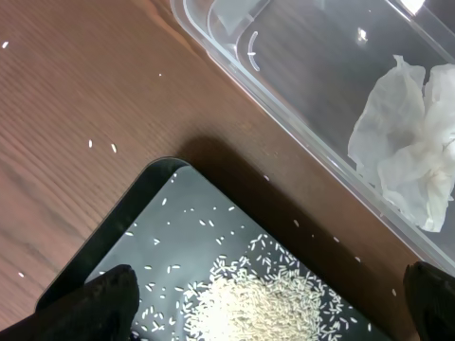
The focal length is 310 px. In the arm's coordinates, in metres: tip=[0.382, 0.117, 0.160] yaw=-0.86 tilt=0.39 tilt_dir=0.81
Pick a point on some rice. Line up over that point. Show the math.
Rice: at (256, 303)
Going straight down, the gripper lands at: (274, 197)
Offset right in the image ~ -0.015 m
Offset up in the image ~ -0.095 m
Image right, in the arm's axes = (cos(yaw), sin(yaw)) = (cos(-0.86), sin(-0.86)) = (0.652, -0.758)
Image up, in the arm's axes = (-sin(yaw), cos(yaw)) = (0.758, 0.652)
Move = offset right * image right + offset up * image up = -0.015 * (0.652, -0.758) + (-0.095) * (0.758, 0.652) = (-0.082, -0.051) m
New position = tip + move = (0.382, 0.117) + (-0.082, -0.051) = (0.300, 0.066) m
Distance to move = sqrt((-0.082)**2 + (-0.051)**2) = 0.097 m
Lined up before the move (within 0.02 m)? 0.097 >= 0.02, so no
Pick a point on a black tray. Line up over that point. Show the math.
Black tray: at (124, 237)
Going straight down, the gripper lands at: (274, 197)
Offset right in the image ~ -0.133 m
Offset up in the image ~ -0.040 m
Image right, in the arm's axes = (cos(yaw), sin(yaw)) = (cos(-0.86), sin(-0.86)) = (0.652, -0.758)
Image up, in the arm's axes = (-sin(yaw), cos(yaw)) = (0.758, 0.652)
Move = offset right * image right + offset up * image up = -0.133 * (0.652, -0.758) + (-0.040) * (0.758, 0.652) = (-0.117, 0.075) m
New position = tip + move = (0.382, 0.117) + (-0.117, 0.075) = (0.265, 0.192) m
Distance to move = sqrt((-0.117)**2 + 0.075**2) = 0.139 m
Lined up before the move (within 0.02 m)? 0.139 >= 0.02, so no
